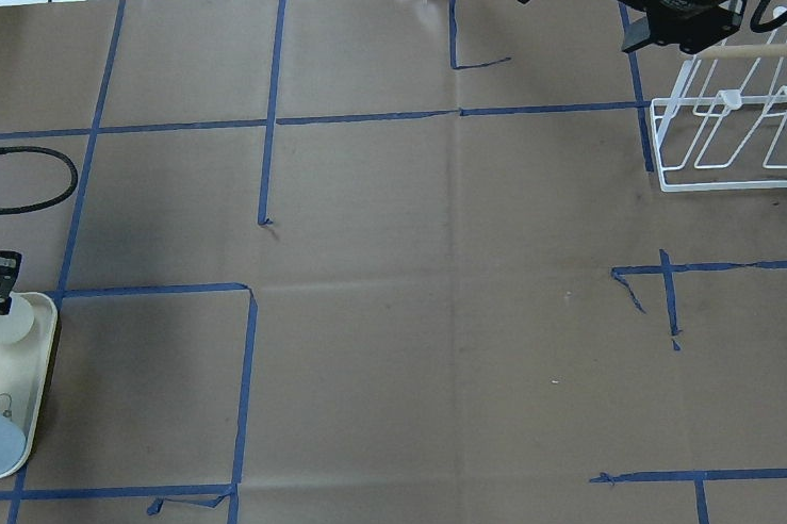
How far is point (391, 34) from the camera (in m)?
1.043
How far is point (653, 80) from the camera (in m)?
0.987
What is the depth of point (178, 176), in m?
0.968
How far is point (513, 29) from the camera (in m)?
1.039
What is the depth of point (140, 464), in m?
0.810
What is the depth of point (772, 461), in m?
0.777
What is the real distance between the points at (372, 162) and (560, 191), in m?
0.242
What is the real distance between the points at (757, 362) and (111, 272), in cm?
76.7
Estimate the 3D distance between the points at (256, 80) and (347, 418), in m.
0.502
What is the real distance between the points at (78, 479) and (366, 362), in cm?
33.5
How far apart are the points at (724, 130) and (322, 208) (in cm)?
52.0
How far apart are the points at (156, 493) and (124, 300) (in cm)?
24.1
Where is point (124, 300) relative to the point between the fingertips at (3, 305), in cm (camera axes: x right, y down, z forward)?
9.6, -0.3, 8.4
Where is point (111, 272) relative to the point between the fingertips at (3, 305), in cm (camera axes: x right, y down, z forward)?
7.6, -3.8, 9.5
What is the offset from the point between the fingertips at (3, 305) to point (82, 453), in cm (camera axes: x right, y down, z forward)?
8.3, 16.4, 0.8
